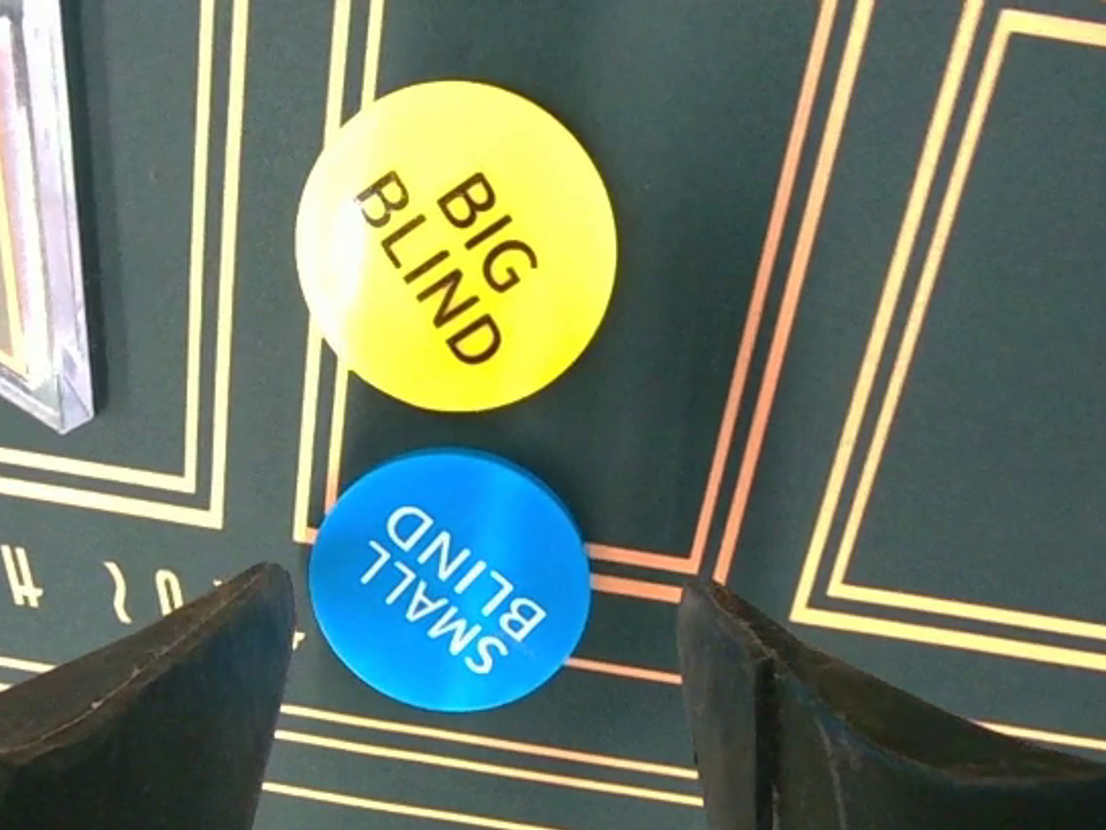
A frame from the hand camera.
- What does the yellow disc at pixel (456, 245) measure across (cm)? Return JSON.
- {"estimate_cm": 5.0}
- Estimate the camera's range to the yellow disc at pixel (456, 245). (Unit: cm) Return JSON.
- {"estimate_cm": 13.5}
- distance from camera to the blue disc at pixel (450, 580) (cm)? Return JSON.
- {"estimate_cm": 15.3}
